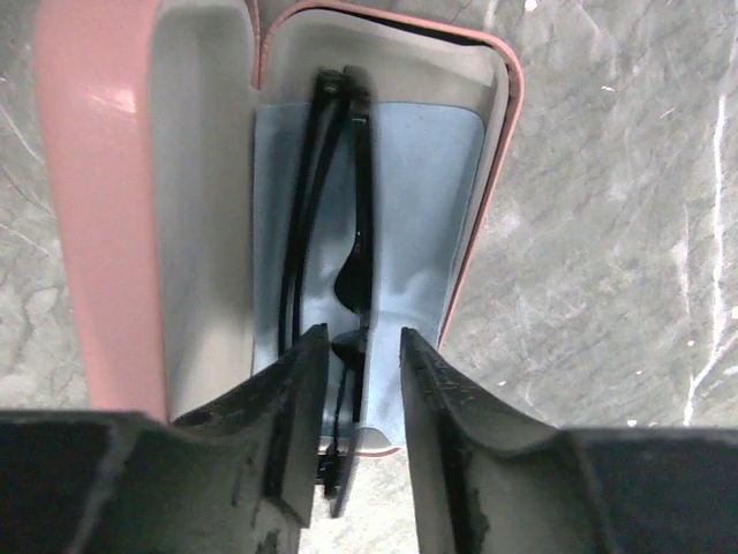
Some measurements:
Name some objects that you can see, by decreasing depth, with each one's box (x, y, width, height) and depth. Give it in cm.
- light blue cloth: [253, 103, 231, 343]; 14.0 cm
- black eyeglasses: [278, 66, 97, 451]; 12.8 cm

